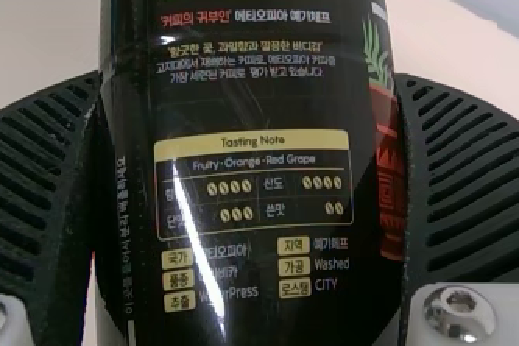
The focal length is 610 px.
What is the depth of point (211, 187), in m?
0.092
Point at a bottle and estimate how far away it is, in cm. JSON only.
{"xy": [251, 234], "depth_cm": 9.1}
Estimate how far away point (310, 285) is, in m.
0.090
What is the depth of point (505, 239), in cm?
8.0
